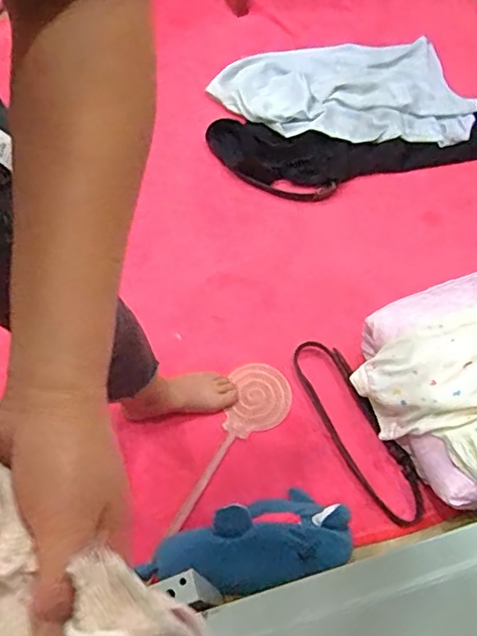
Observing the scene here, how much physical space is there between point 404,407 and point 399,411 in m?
0.015

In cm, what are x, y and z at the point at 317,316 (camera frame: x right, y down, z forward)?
(18.4, -0.3, 130.5)

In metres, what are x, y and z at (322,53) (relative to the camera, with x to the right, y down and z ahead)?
(0.248, -0.781, 1.664)

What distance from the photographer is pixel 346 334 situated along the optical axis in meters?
1.261

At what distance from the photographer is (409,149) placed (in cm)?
150.7

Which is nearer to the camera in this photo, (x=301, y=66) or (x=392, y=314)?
(x=392, y=314)

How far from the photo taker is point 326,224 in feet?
4.865

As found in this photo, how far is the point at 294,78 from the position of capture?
160.8 centimetres

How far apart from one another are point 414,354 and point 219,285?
509 mm

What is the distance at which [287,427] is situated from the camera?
116.2 cm

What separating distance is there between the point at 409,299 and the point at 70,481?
94.3cm

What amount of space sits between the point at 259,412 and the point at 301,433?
0.097 meters

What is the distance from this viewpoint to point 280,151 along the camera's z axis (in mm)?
1468

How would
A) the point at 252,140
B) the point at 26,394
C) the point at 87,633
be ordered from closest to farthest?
the point at 87,633 < the point at 26,394 < the point at 252,140

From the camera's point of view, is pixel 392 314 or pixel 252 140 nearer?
pixel 392 314

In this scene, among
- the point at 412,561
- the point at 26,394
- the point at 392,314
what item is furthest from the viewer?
the point at 392,314

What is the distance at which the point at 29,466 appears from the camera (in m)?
0.269

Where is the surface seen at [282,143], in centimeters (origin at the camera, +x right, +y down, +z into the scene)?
(11.5, -46.1, 148.5)

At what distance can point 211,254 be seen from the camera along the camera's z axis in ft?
4.537

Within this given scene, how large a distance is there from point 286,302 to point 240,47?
2.950 feet

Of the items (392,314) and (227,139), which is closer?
(392,314)

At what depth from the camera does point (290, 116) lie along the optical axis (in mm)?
1490

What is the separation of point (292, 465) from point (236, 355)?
27.3 centimetres
